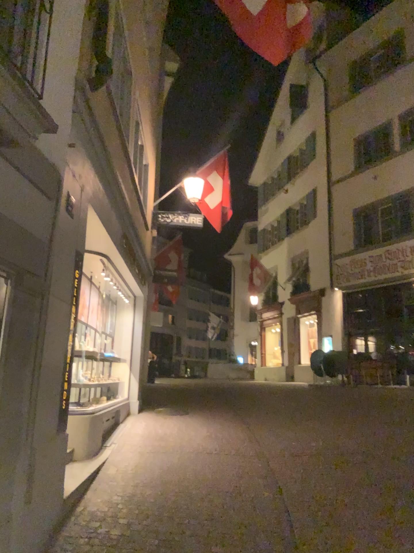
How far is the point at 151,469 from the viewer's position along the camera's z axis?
486cm

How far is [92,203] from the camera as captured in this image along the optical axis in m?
4.63

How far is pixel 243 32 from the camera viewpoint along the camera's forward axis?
3859 millimetres

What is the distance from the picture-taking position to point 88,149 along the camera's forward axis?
13.7 feet

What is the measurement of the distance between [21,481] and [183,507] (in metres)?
1.63

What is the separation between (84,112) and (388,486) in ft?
14.6

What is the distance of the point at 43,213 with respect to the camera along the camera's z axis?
3.00 metres

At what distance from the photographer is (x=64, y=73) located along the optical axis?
324cm

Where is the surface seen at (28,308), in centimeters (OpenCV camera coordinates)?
(-110, 24, 285)

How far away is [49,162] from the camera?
305cm

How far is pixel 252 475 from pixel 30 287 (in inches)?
126

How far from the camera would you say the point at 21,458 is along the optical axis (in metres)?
2.77

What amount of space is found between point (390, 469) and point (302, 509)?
1452mm

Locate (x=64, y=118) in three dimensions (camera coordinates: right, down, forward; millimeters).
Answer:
(-1013, -1085, 3301)

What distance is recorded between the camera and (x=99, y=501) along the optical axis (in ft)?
13.0

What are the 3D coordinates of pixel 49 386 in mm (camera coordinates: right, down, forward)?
(-1100, 814, 3238)
